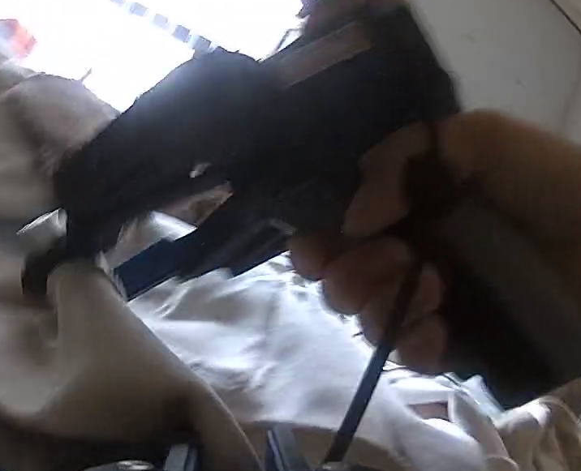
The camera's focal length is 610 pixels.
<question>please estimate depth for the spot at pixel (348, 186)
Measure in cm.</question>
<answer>18.6 centimetres.</answer>
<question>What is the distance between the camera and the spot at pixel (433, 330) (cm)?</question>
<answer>19.2 centimetres.</answer>
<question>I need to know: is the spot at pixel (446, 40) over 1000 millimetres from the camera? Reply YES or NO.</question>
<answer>YES.</answer>
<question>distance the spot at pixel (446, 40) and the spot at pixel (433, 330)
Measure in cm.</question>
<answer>265.0 centimetres.</answer>
